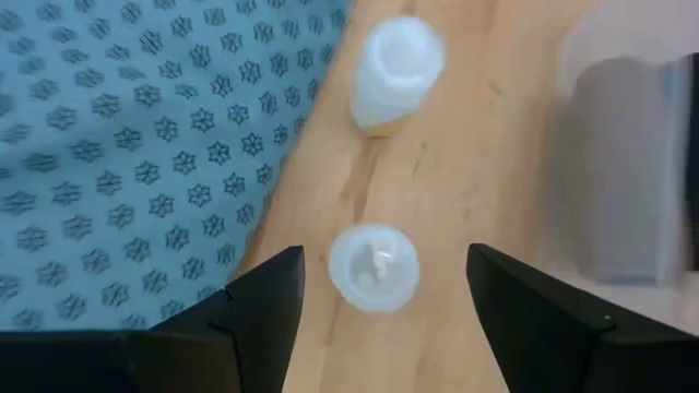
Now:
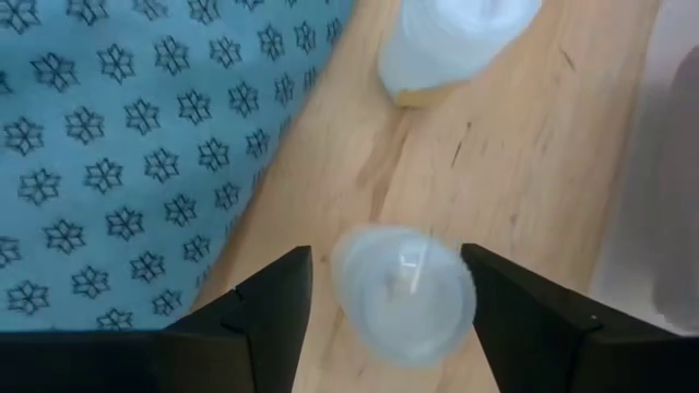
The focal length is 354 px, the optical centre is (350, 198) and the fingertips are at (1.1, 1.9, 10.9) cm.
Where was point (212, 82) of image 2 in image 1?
[229, 135]
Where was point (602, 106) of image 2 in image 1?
[525, 121]
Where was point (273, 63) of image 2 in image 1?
[271, 117]
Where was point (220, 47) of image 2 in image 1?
[234, 111]
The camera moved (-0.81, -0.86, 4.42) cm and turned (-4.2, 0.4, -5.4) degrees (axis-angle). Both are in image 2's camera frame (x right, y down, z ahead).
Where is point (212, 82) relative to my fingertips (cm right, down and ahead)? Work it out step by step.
Same point in image 1: (229, 135)
Lens distortion: small
Corrected for the turn = (229, 135) rotated by (4.2, -0.4, 5.4) degrees = (232, 96)
Parallax in x = 232 - 212 = 20 px
Pixels from centre = 232 - 350 = -118 px
Depth = (focal length × move right - pixels from centre × move ahead) / parallax = (354 × (-0.81) - (-118) × 4.42) / 20 = (-286.74 - (-521.56)) / 20 = 234.82 / 20 = 11.7 cm
Right of the camera = (x - centre x) × depth / focal length = (212 - 350) × 11.7 / 354 = -4.6 cm
Down from the camera = (y - centre y) × depth / focal length = (82 - 198) × 11.7 / 354 = -3.8 cm
Offset = (right, down, depth) - fingertips = (-4.6, -3.8, 11.7) - (1.1, 1.9, 10.9) = (-5.7, -5.7, 0.8) cm
If I closed now, would that point be between the fingertips? no
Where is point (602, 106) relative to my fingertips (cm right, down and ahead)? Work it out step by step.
Same point in image 1: (525, 121)
Lens distortion: small
Corrected for the turn = (525, 121) rotated by (4.2, -0.4, 5.4) degrees = (533, 111)
Parallax in x = 533 - 602 = -69 px
Pixels from centre = 533 - 350 = 183 px
Depth = (focal length × move right - pixels from centre × move ahead) / parallax = (354 × (-0.81) - 183 × 4.42) / (-69) = (-286.74 - 808.86) / (-69) = -1095.6 / (-69) = 15.9 cm
Right of the camera ≈ 11.5 cm
Down from the camera ≈ -4.2 cm
Offset = (right, down, depth) - fingertips = (11.5, -4.2, 15.9) - (1.1, 1.9, 10.9) = (10.4, -6.1, 5.0) cm
If I closed now, would that point be between the fingertips? no
